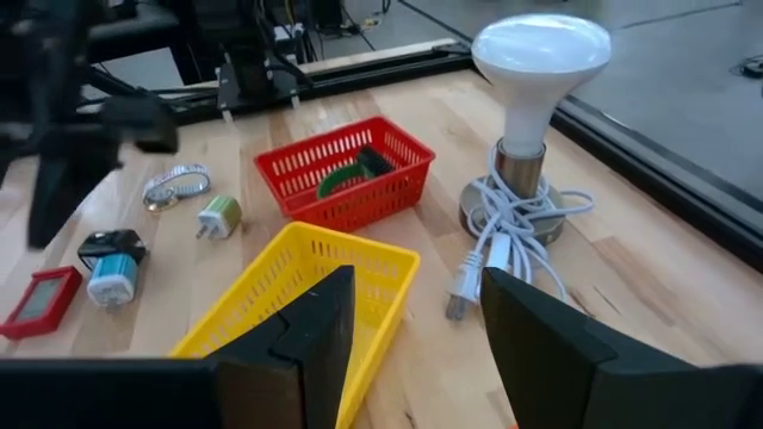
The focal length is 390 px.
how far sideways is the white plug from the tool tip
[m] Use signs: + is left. 0.17
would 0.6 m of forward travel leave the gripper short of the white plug no
